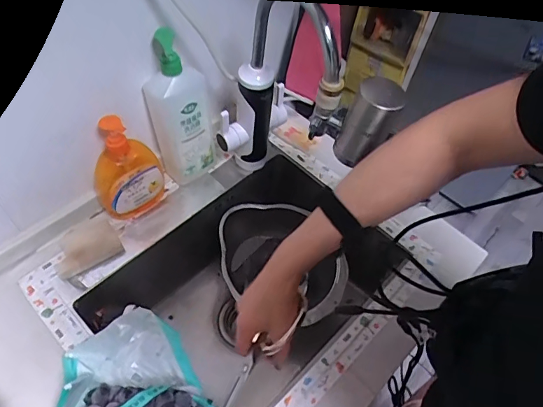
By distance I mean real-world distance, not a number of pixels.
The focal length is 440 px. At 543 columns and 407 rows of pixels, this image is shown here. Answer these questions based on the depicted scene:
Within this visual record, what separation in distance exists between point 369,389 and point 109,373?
0.36m

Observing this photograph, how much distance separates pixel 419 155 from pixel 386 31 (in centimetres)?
96.4

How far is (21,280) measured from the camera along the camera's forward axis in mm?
651

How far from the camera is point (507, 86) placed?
377 millimetres

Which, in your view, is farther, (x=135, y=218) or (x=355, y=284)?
(x=355, y=284)

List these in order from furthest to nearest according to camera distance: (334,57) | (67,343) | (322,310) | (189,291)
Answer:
(189,291) > (322,310) > (67,343) > (334,57)

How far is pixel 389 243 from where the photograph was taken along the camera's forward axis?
74.9 centimetres

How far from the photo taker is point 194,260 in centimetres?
86.4

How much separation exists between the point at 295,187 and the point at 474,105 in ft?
1.50

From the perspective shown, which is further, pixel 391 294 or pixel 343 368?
pixel 391 294

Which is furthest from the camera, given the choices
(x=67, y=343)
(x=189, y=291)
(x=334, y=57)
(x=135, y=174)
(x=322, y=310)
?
(x=189, y=291)

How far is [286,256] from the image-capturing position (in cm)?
46.4

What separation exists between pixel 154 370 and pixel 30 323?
19.2cm

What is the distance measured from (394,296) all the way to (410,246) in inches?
3.91

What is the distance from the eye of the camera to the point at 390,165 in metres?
0.40

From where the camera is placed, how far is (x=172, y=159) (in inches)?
28.61

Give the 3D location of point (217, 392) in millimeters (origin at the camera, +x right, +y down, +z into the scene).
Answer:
(-96, 335, 775)

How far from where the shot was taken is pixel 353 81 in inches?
63.83

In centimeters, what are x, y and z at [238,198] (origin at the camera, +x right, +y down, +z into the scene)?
(-6.5, -0.9, 85.9)

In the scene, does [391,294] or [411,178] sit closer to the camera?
[411,178]

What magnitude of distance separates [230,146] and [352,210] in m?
0.33

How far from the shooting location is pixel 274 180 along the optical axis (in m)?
0.83

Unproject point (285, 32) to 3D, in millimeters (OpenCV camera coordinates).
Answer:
(24, -300, 766)
